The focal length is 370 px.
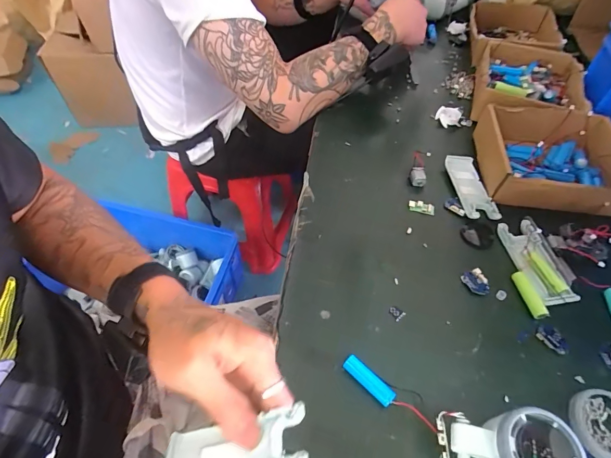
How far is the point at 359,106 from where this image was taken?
60.4 centimetres

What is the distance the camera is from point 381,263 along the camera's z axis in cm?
40.6

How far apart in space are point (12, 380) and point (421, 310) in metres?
0.364

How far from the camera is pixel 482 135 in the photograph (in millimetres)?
522

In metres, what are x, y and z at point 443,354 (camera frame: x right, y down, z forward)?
(0.132, 0.121, 0.350)

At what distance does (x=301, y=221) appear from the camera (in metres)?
0.440

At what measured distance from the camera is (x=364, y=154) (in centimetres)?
52.7

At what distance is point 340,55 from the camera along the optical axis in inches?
20.78

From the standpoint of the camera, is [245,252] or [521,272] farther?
[245,252]

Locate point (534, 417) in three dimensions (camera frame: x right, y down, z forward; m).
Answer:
(0.173, 0.143, 0.276)

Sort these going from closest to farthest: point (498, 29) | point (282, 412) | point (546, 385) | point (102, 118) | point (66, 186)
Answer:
point (282, 412) → point (546, 385) → point (66, 186) → point (498, 29) → point (102, 118)

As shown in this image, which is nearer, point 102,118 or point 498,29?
point 498,29

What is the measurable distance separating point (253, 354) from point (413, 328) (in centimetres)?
17.5

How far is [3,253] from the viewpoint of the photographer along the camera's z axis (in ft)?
0.846

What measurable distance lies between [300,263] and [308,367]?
0.359 ft

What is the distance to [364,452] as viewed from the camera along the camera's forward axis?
30.4 cm

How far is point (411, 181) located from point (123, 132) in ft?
4.821

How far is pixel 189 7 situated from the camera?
0.485m

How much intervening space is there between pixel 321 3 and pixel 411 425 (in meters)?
0.838

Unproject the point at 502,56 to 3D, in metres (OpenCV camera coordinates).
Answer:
(0.330, -0.289, 0.613)

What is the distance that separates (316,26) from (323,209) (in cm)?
56.1

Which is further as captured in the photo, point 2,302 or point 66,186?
point 66,186

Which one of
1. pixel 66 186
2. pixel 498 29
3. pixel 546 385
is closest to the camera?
pixel 546 385
